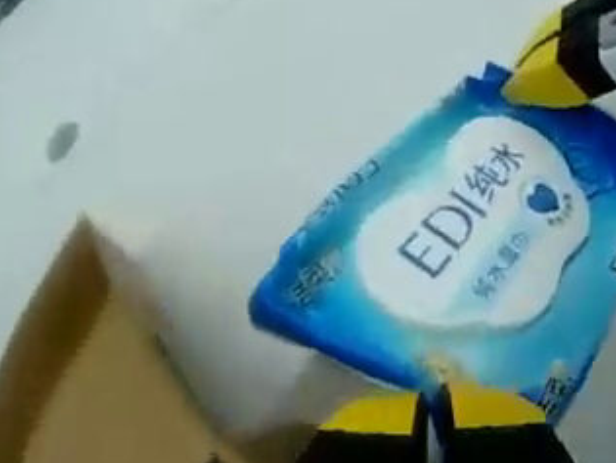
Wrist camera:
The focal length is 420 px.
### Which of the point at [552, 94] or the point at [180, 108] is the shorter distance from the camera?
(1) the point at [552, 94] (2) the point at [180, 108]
1

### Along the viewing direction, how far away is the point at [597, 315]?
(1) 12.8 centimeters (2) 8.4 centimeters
1

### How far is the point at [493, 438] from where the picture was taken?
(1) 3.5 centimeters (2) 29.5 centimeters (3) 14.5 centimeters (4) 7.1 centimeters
4

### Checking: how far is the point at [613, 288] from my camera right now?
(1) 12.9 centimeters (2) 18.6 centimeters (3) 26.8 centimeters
1

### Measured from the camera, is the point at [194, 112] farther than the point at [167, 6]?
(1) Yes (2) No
2

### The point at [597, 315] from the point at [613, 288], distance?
1.4 centimeters

